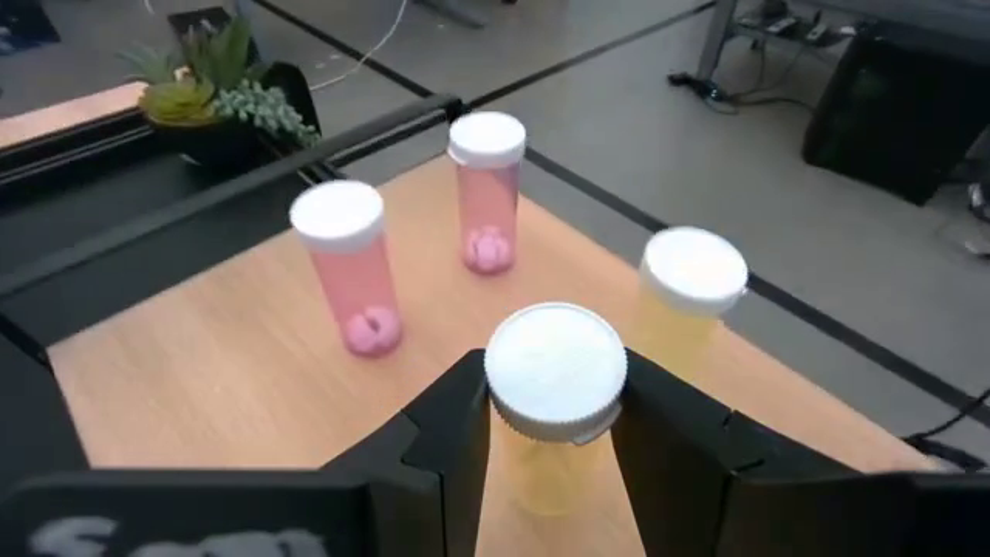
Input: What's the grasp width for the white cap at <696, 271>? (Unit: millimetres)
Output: 26
